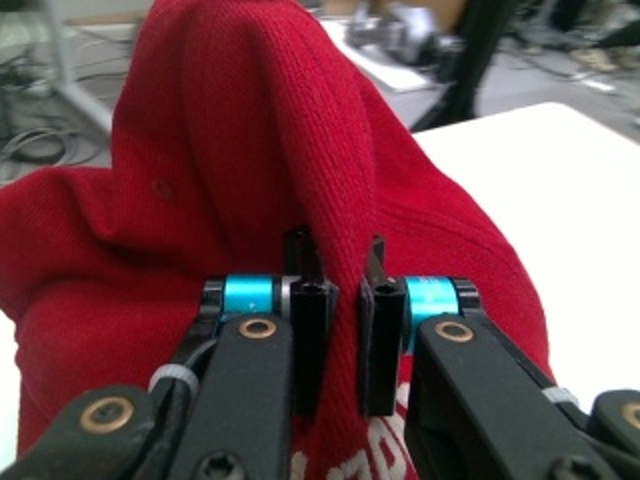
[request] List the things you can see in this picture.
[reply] I can see a red cloth item with white lettering, a black gripper with bright blue parts, a white tabletop, and cables and blurry equipment in the background.
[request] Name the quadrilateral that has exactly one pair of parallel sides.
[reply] A quadrilateral with exactly one pair of parallel sides is a trapezoid, also called a trapezium in British English.
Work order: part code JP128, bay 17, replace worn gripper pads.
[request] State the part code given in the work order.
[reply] The part code in the work order is JP128.
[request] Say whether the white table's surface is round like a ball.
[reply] No, it's flat.
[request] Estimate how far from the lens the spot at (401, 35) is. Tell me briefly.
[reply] Looks like 2.378 meters.
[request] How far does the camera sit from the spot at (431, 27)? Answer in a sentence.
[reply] I'd estimate 2.324 meters.
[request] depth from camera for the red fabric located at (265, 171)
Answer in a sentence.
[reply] The camera is 0.113 meters from the red fabric located at (265, 171).
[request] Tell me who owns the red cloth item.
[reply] I can't tell from the photo who owns it.
